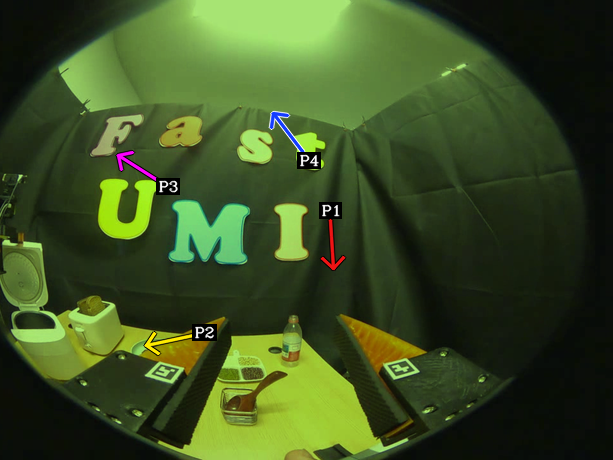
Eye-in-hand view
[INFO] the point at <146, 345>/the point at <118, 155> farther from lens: the point at <118, 155>
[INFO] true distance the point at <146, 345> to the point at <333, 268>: 91.3 cm
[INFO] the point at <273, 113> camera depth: 108.6 cm
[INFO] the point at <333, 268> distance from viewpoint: 98.9 cm
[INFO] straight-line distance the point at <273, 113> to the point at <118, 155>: 95.6 cm
